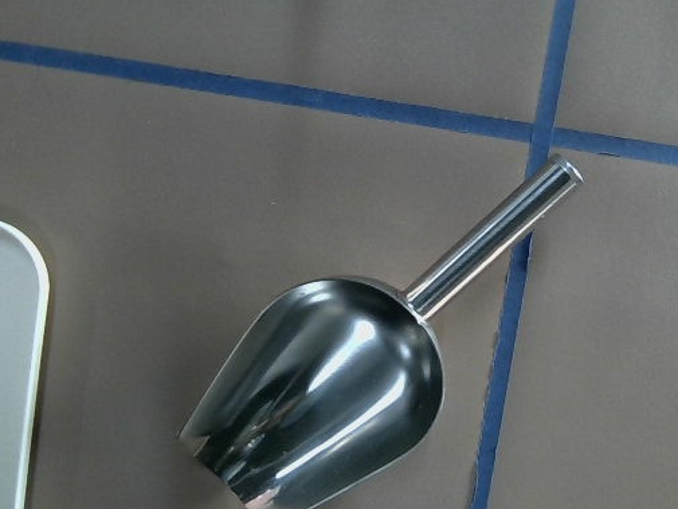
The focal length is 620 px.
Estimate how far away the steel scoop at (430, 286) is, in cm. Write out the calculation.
Real span ≈ 23.2 cm
Edge pixels: (230, 487), (559, 157)
Span in the image = √((559 - 230)² + (487 - 157)²) = 466 px
Distance from the camera = focal length × real span / span in the image = 620 × 23.2 / 466 = 30.9 cm
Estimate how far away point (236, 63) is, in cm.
32.2
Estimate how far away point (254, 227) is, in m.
0.329
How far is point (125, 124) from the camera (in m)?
0.324
